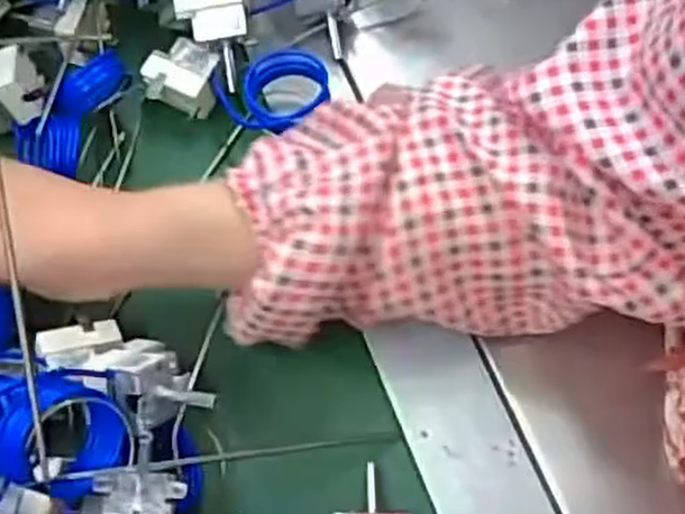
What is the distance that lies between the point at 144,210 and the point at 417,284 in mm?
117

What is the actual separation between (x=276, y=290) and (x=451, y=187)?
8.3 centimetres

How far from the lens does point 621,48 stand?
330 millimetres

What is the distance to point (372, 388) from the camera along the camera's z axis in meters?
0.416

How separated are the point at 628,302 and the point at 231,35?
229 millimetres

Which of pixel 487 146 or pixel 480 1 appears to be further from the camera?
pixel 480 1

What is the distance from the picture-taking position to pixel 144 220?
349 mm

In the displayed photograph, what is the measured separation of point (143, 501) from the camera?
1.063ft

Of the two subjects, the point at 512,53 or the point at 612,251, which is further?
the point at 512,53

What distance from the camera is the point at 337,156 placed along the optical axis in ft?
1.132

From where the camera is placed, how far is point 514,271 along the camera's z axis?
0.361 m

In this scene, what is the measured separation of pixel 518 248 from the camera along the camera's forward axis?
35.7 cm

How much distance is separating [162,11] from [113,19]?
0.031m

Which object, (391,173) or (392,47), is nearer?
(391,173)

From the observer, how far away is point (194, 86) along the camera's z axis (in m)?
0.440

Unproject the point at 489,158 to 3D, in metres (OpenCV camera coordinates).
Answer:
(0.059, -0.040, 0.345)

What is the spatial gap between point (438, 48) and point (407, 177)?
7.10 inches

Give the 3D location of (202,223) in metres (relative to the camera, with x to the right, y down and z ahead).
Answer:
(-0.058, -0.014, 0.352)

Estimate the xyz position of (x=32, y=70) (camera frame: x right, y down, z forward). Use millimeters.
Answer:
(-167, -101, 447)

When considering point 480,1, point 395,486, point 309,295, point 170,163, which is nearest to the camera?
point 309,295

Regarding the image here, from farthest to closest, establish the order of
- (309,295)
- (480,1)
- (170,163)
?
1. (480,1)
2. (170,163)
3. (309,295)

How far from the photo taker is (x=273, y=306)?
1.128 ft

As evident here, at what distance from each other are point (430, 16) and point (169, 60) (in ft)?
0.523
